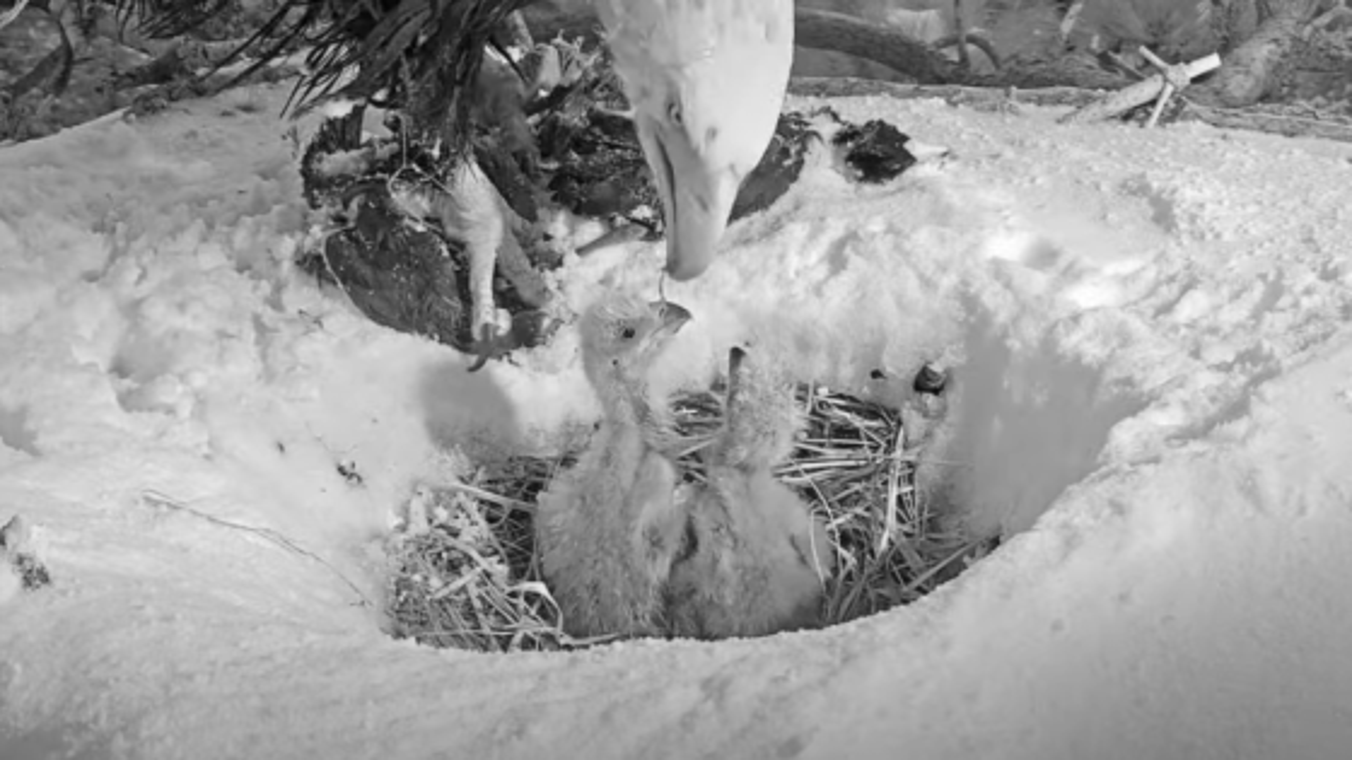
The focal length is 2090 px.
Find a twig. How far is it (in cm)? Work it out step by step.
Pixel: (257, 532)
Edges: (143, 490), (370, 601)
Size in the image = sqrt((370 - 143)^2 + (601 - 490)^2) = 253 px
Physical size: about 12.5 cm
Depth = focal length * physical size / size in the image = 2090 * 12.5 / 253 = 103.3 cm
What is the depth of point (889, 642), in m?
0.892
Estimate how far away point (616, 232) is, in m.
1.275
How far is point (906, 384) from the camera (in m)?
1.221
